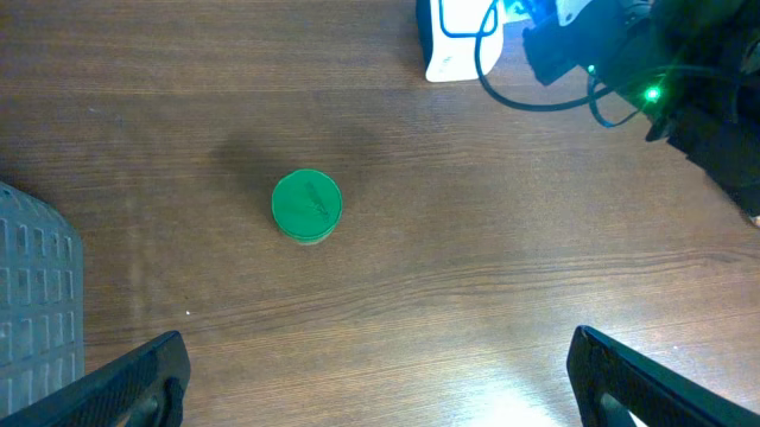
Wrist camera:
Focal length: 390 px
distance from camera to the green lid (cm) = 36
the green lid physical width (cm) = 6
